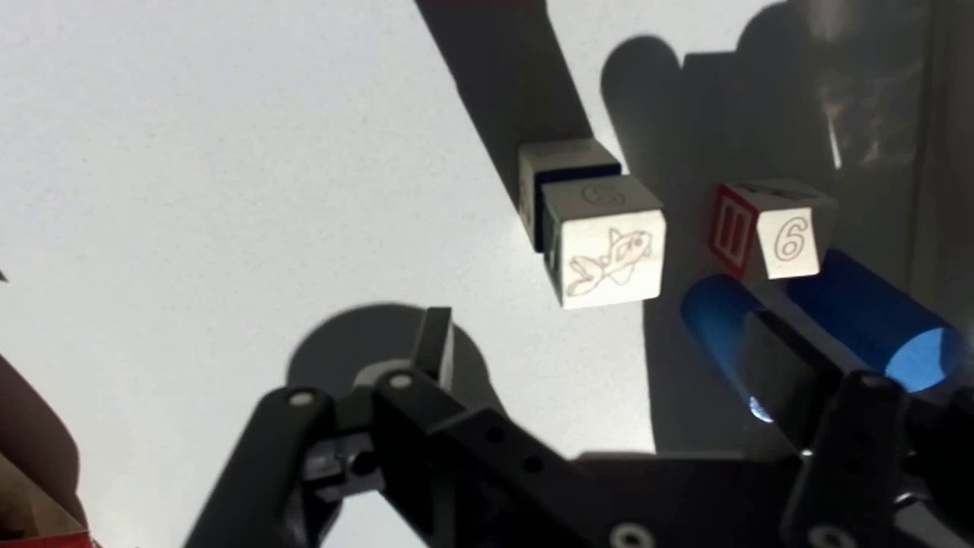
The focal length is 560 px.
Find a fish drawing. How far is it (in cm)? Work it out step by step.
Location: (630, 250)
Edge pixels: (568, 293), (648, 233)
Size in the image = sqrt((648 - 568)**2 + (293 - 233)**2) = 100 px
Physical size ~ 2.9 cm
Distance = focal length * physical size / size in the image = 560 * 2.9 / 100 = 16.2 cm
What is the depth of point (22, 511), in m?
0.196
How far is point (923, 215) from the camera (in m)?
0.231
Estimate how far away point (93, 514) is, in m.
0.266
